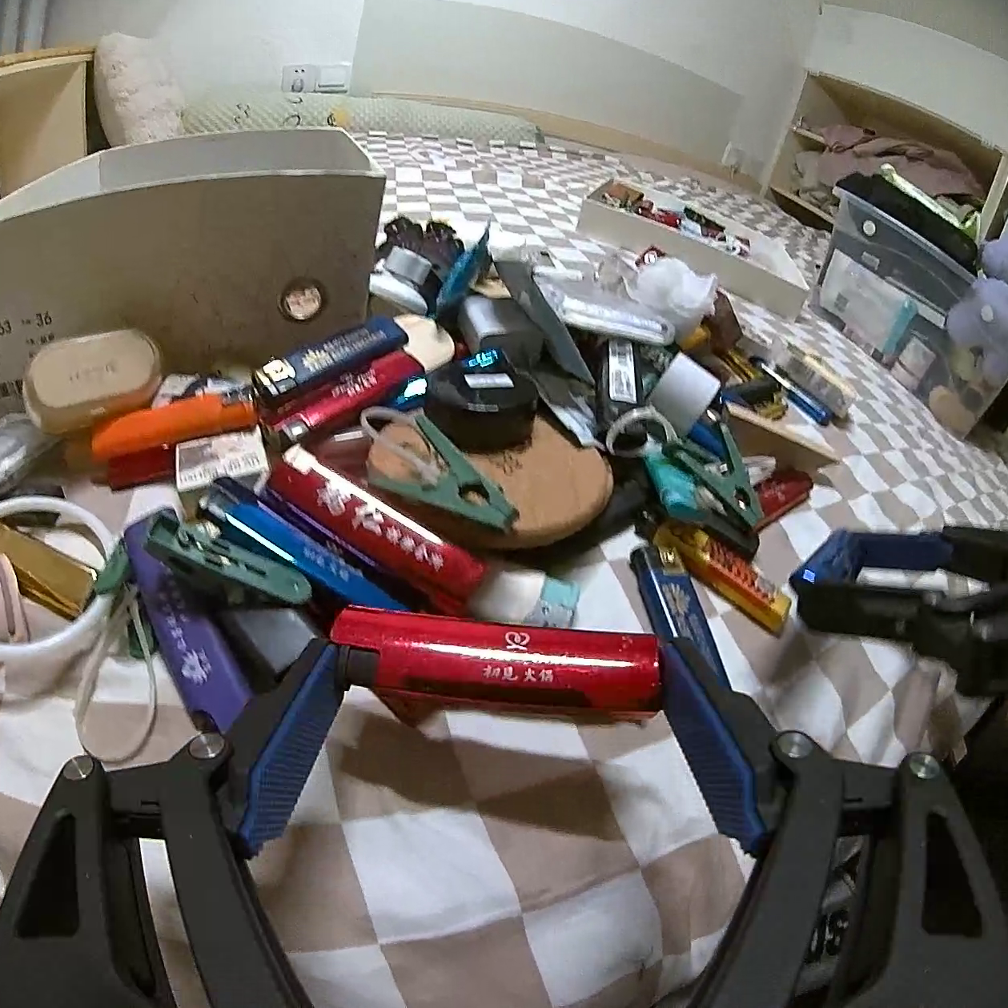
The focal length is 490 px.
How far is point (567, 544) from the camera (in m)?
0.20
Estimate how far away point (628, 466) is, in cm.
23.0
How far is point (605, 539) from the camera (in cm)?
20.7
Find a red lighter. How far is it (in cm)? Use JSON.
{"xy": [500, 662], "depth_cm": 11.0}
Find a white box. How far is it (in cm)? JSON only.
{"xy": [178, 231], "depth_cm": 16.1}
